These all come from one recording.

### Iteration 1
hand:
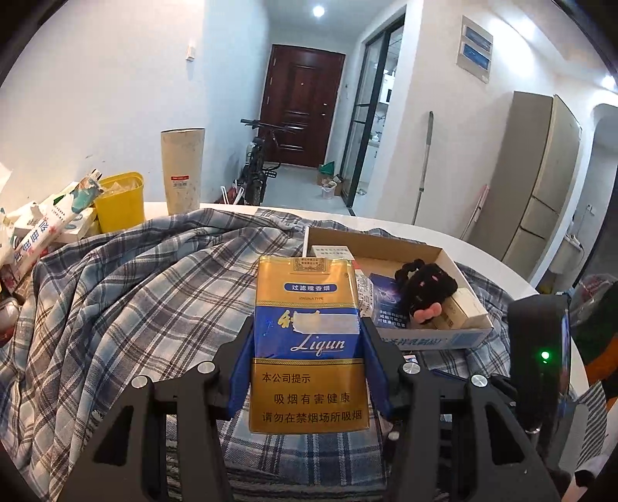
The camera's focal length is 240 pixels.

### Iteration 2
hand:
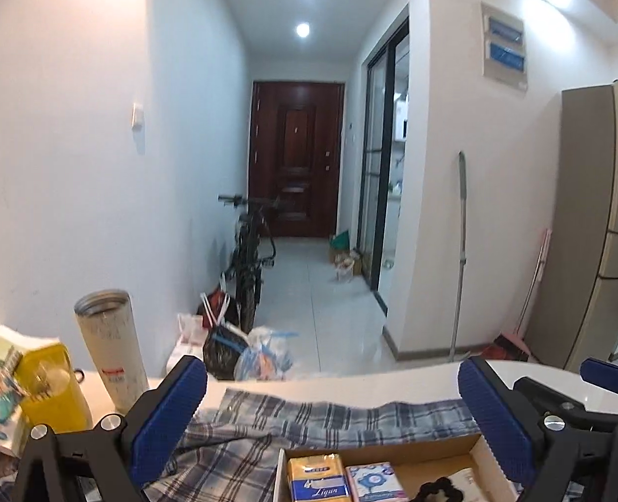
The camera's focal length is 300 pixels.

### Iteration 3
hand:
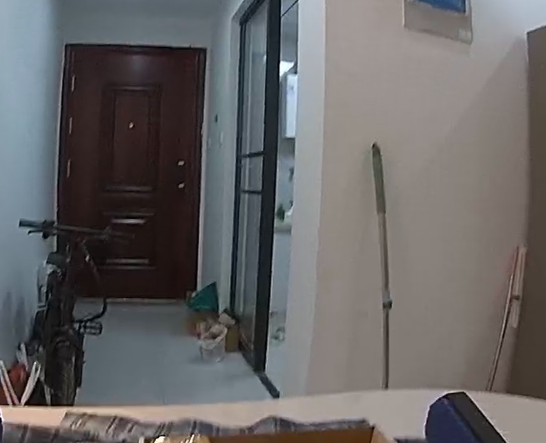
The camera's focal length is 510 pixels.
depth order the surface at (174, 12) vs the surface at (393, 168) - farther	The surface at (174, 12)
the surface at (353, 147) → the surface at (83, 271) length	305 cm
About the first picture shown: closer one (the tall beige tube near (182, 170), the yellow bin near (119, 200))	The yellow bin
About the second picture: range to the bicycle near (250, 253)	239 cm
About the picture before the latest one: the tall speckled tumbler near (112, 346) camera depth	31 cm
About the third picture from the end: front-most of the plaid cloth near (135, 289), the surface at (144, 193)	The plaid cloth near (135, 289)
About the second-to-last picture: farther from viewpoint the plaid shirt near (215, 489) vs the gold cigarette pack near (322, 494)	The plaid shirt
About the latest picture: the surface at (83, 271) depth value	407 cm
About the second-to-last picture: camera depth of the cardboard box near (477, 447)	26 cm
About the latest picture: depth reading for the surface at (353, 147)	174 cm
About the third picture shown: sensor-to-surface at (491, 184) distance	191 cm
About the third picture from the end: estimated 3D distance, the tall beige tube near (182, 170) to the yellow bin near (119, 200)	12 cm
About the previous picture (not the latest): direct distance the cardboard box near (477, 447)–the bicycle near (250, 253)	224 cm
